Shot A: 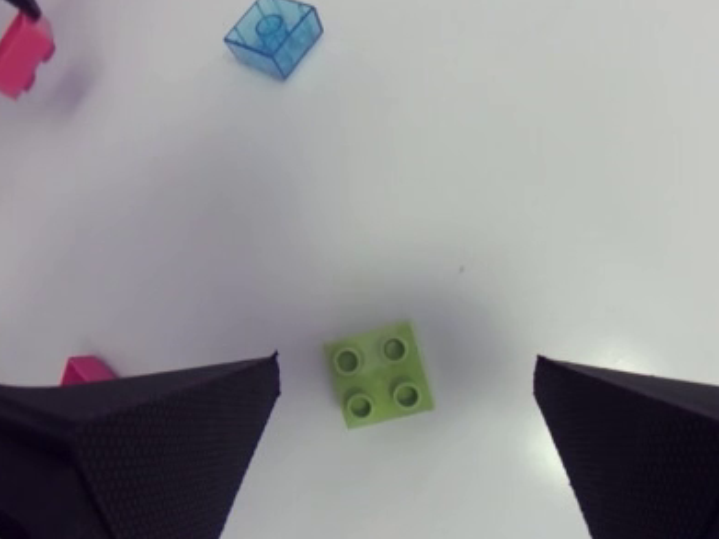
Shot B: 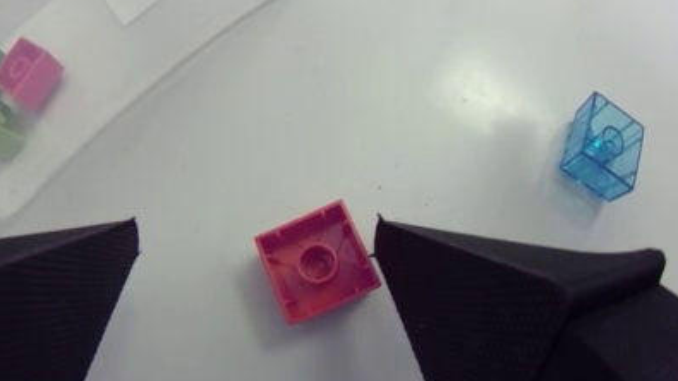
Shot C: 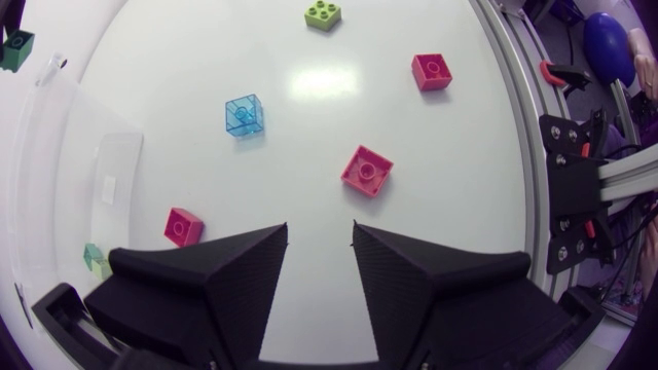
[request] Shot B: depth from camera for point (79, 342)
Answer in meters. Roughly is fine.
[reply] about 0.07 m
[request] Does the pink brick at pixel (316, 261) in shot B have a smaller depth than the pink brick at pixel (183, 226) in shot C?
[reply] yes
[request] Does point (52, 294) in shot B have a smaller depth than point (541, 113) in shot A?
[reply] yes
